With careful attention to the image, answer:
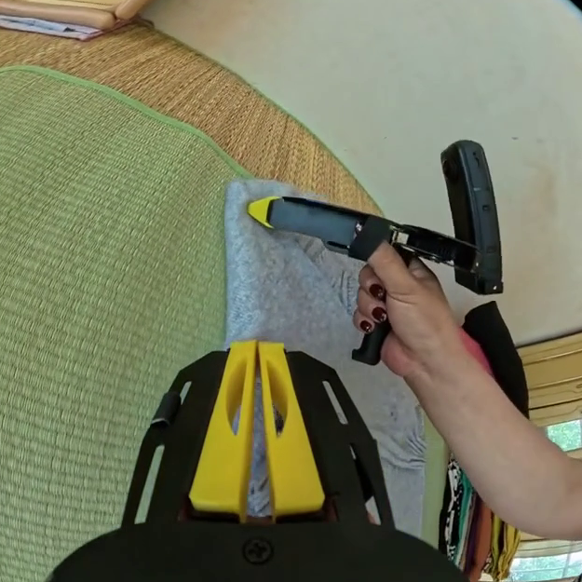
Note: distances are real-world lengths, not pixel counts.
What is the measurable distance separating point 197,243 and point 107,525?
220 mm

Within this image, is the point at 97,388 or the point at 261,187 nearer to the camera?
the point at 97,388

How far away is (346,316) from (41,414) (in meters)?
0.31

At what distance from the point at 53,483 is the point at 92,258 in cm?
14.4

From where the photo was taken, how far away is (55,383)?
10.2cm

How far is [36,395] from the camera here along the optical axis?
0.09m

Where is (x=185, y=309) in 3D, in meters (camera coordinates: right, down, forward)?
(-0.078, 0.012, 0.184)

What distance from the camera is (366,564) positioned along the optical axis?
1.31 inches

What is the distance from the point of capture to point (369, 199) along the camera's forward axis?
0.62 m

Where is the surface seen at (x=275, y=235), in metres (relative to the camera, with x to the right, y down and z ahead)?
(-0.015, -0.056, 0.261)

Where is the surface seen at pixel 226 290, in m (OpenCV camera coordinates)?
(-0.054, -0.002, 0.218)

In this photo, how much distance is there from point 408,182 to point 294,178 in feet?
1.14

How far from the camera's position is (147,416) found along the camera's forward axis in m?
0.14

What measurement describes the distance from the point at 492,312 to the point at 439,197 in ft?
1.23

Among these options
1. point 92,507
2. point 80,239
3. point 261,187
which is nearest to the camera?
point 92,507

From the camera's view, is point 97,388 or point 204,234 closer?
point 97,388

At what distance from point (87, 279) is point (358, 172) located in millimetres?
595

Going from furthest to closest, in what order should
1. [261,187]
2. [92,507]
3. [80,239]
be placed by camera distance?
[261,187] > [80,239] > [92,507]

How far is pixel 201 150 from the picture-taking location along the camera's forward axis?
10.00 inches

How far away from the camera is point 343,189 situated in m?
0.52

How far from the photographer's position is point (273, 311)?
21.2 centimetres

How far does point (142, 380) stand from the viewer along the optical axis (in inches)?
5.57

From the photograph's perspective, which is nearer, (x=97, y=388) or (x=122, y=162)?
(x=97, y=388)
